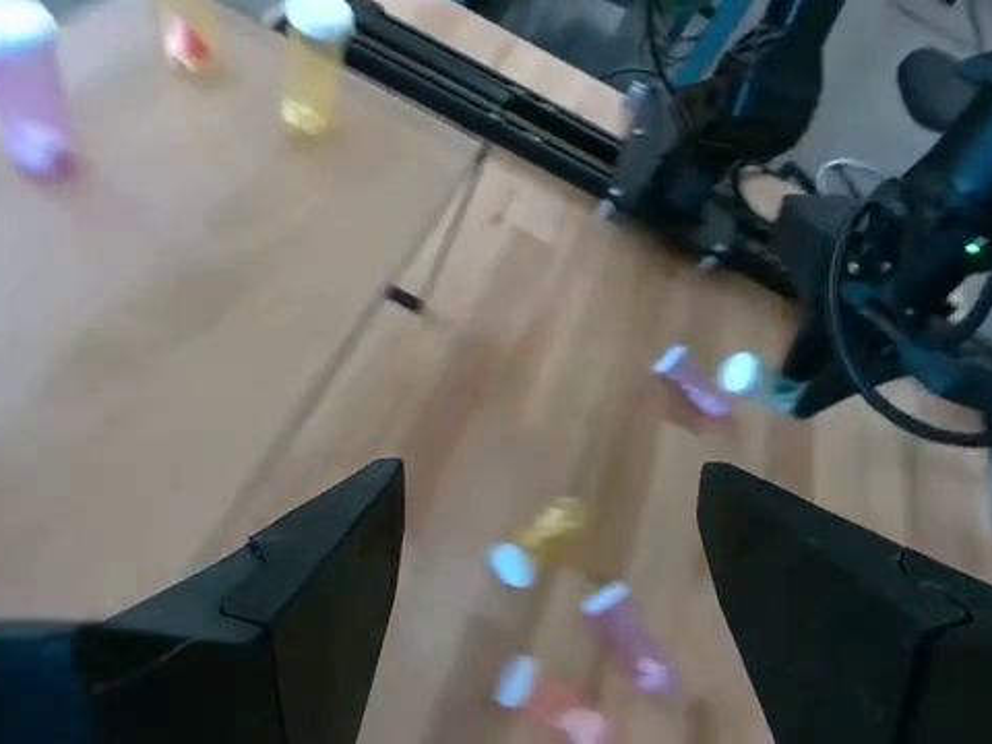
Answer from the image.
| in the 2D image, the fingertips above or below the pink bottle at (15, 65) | Below. |
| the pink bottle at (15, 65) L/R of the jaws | Left. |
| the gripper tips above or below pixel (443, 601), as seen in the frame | Above. |
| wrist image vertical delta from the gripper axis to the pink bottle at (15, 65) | Up 7.9 centimetres. |
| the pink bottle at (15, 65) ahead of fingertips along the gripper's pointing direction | 15.2 centimetres. |
